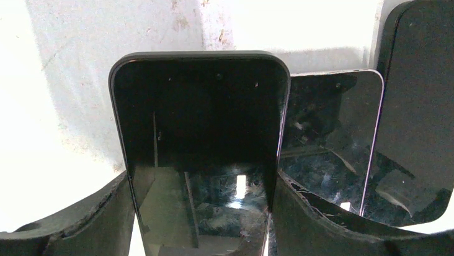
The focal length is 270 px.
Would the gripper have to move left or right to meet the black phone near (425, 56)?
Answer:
right
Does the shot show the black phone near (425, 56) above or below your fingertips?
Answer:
above
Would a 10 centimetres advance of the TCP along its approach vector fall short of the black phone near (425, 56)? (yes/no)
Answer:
no
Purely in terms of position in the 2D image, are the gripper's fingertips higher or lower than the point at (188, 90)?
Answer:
lower
